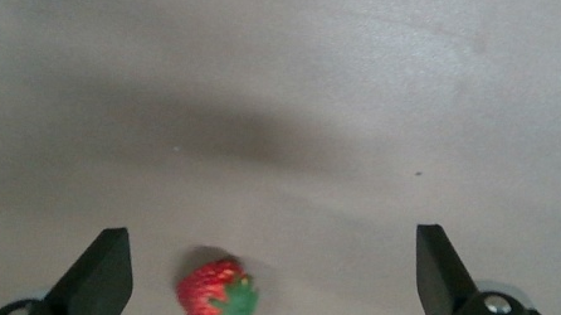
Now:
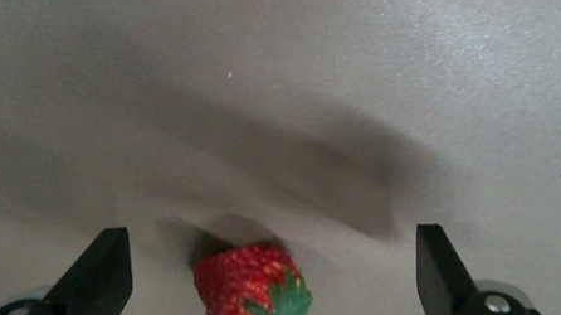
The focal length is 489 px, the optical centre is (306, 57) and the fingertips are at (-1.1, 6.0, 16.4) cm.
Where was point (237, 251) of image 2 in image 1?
[201, 268]
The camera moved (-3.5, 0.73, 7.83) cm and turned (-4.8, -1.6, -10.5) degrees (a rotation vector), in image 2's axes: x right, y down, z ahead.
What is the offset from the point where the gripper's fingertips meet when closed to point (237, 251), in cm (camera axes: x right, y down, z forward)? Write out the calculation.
In image 1: (201, 268)
Lens distortion: small
Corrected for the turn = (201, 268) rotated by (4.8, 1.6, 10.5) degrees = (186, 200)
Parallax in x = 186 - 237 = -51 px
Pixels from centre = 186 - 306 = -120 px
Depth = (focal length × move right - pixels from centre × move ahead) / parallax = (489 × (-3.5) - (-120) × 7.83) / (-51) = (-1711.5 - (-939.6)) / (-51) = -771.9 / (-51) = 15.1 cm
Right of the camera = (x - centre x) × depth / focal length = (237 - 306) × 15.1 / 489 = -2.1 cm
Down from the camera = (y - centre y) × depth / focal length = (251 - 57) × 15.1 / 489 = 6.0 cm
From the fingertips = (right, down, depth) - fingertips = (-2.1, 6.0, 15.1) - (-1.1, 6.0, 16.4) = (-1.0, 0.0, -1.3) cm
Between the fingers? yes
